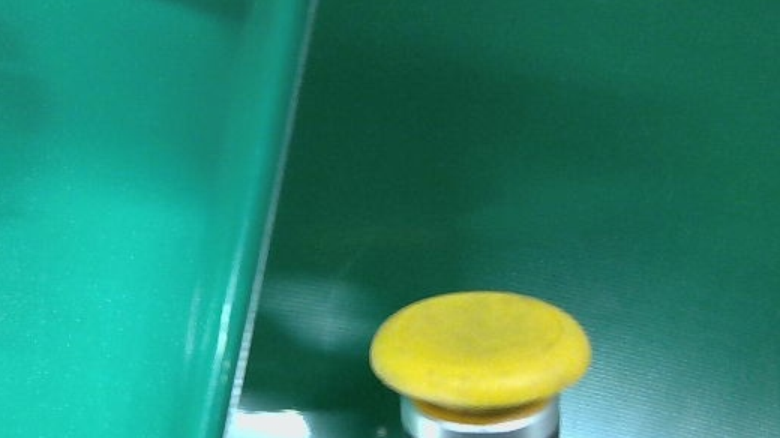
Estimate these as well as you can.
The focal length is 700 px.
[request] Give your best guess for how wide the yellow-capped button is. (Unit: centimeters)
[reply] Roughly 4.1 centimetres.
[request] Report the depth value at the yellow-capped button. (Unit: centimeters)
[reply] That's 12.6 centimetres.
